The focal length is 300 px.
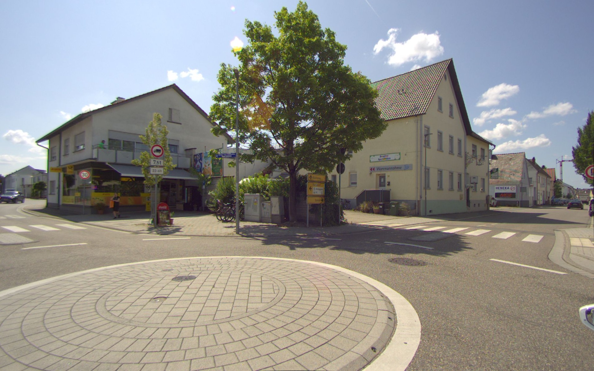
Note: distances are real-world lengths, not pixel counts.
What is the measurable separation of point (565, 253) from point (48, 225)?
19.0 meters

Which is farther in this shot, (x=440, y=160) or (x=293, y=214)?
(x=440, y=160)

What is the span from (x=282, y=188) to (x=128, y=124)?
14.6 m

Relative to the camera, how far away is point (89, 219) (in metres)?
16.8

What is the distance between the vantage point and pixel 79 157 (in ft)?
76.0

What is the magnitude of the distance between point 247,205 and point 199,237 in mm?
7137

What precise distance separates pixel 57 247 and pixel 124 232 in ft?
12.5

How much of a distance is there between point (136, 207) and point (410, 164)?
2213 centimetres

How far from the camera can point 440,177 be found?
2790 centimetres

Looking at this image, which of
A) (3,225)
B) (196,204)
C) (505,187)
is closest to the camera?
(3,225)

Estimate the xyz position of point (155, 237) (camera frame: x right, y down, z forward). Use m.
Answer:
(-4.81, 1.60, 10.19)

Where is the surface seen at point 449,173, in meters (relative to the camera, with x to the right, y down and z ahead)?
(14.66, -1.35, 29.75)

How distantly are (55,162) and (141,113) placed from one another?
12.3 meters

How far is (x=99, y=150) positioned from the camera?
20.9 meters

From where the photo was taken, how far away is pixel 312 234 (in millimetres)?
11741

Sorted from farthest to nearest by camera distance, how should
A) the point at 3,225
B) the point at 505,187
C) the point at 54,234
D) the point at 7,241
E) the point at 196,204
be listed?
the point at 505,187, the point at 196,204, the point at 3,225, the point at 54,234, the point at 7,241

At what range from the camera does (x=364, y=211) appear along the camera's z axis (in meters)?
24.7

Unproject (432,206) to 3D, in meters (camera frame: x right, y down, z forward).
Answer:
(11.66, 1.59, 26.62)

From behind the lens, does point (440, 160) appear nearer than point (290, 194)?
No

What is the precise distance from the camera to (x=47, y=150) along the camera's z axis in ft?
104

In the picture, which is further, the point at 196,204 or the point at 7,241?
the point at 196,204

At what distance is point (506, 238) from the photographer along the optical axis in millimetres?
11149

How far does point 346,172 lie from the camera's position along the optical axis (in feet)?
97.2
